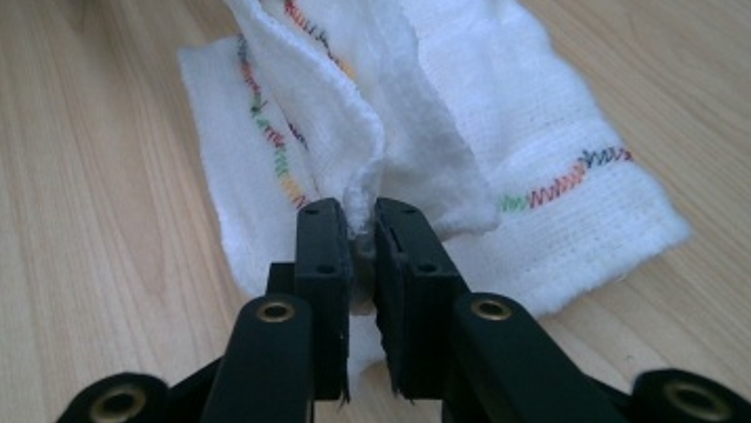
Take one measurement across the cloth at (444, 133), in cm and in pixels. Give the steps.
Real span ≈ 13.7 cm
Edges: (200, 133), (615, 133)
Apparent span = 615 - 200 = 415 px
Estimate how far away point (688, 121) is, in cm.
17.7
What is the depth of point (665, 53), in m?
0.196
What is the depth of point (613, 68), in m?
0.192
